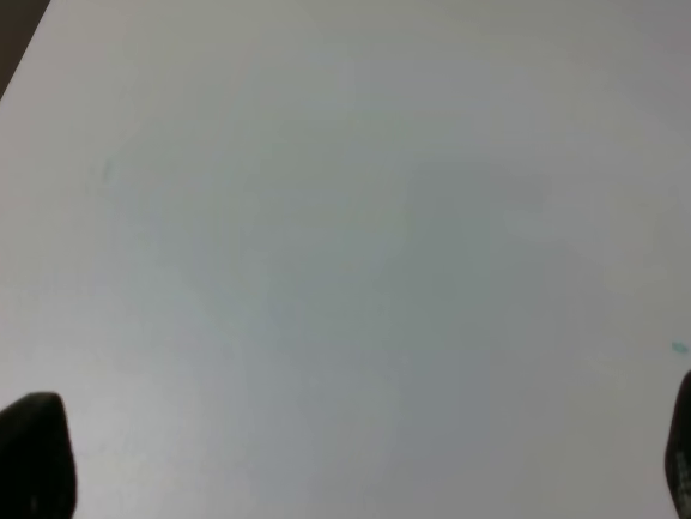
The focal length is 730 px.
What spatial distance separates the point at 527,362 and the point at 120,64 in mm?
302

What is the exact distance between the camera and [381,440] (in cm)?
34.1

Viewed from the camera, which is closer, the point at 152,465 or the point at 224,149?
the point at 152,465

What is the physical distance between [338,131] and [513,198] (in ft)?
0.361

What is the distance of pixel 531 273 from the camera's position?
39.2 centimetres

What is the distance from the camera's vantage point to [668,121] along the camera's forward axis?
0.452 metres

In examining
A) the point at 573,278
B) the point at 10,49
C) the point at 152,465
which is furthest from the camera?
the point at 10,49

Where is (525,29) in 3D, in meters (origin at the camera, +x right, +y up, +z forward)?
(0.120, 0.153, 0.489)

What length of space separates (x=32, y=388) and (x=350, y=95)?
24.6cm

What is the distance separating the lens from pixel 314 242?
39.5cm

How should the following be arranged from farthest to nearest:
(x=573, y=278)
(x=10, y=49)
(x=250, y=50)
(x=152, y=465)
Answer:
(x=10, y=49) → (x=250, y=50) → (x=573, y=278) → (x=152, y=465)

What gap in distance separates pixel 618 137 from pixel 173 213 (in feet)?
0.877

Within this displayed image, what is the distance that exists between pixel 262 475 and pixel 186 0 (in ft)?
1.050

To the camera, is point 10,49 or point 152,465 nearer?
point 152,465

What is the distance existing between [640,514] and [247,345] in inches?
7.71

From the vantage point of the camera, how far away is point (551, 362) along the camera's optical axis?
0.366 meters

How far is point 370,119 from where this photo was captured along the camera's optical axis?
1.450 ft

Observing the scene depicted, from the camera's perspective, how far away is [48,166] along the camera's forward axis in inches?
16.21

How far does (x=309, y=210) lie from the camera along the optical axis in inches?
15.97

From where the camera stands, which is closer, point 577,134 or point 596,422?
point 596,422

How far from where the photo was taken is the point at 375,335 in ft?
1.209

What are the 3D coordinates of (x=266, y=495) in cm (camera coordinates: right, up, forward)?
(-3.5, -10.5, 32.6)

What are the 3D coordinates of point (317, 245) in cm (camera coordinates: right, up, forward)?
(-1.5, 0.8, 39.4)
